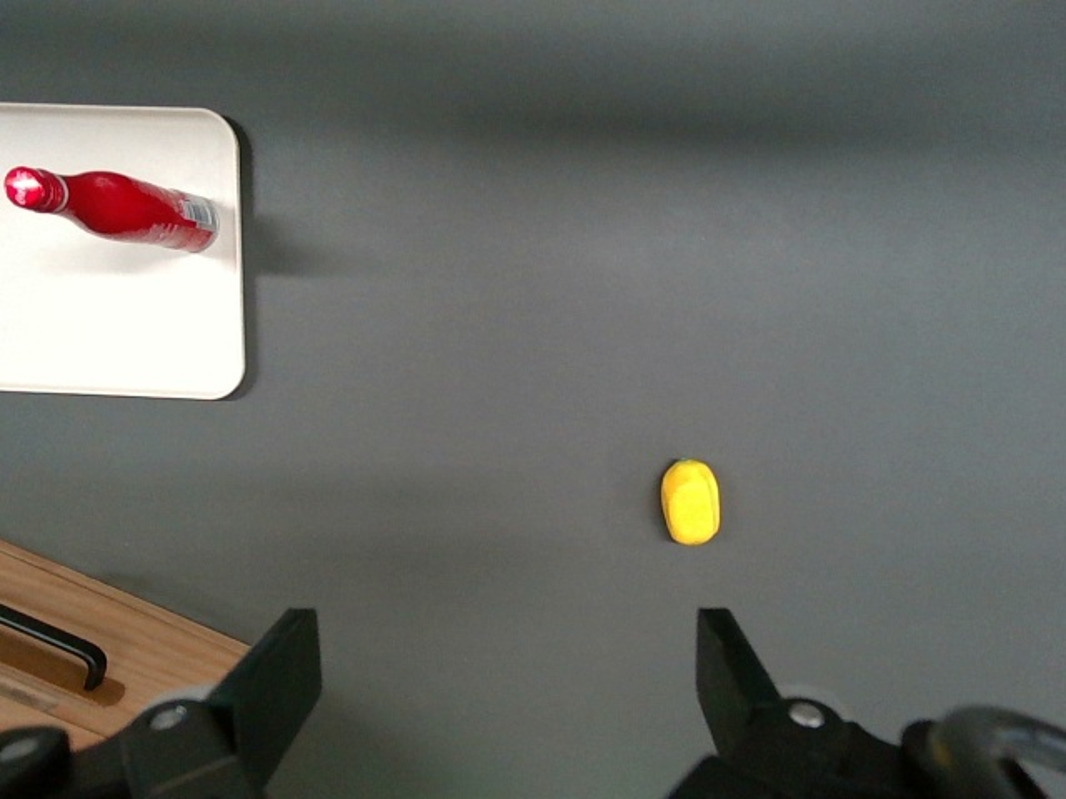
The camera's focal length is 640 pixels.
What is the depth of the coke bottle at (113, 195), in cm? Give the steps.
Actual span ≈ 4.9 cm
Opposite edges: (103, 237), (119, 173)
Span in pixels = √((119 - 103)² + (237 - 173)²) = 66 px
Depth = focal length × actual span / span in pixels = 640 × 4.9 / 66 = 47.5 cm
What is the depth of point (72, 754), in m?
0.096
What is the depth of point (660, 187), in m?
0.574
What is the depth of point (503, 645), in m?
0.642
